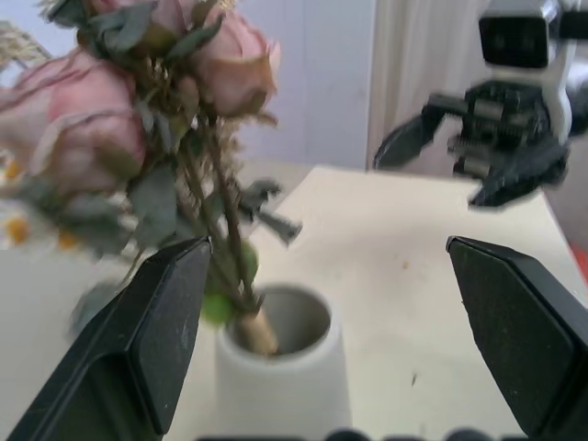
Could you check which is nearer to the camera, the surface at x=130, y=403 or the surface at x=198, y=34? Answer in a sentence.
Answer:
Pretty sure it's the surface at x=130, y=403.
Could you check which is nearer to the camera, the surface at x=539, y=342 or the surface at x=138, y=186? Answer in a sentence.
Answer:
Pretty sure it's the surface at x=539, y=342.
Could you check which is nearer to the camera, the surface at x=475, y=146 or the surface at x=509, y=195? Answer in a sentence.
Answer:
Pretty sure it's the surface at x=509, y=195.
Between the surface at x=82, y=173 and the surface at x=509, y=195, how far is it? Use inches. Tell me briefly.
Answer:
Estimated: 8.4 inches.
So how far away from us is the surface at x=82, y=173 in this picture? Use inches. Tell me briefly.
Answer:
About 4.8 inches from the camera.
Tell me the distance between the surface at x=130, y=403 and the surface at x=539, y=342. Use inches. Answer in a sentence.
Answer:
It's about 2.9 inches.
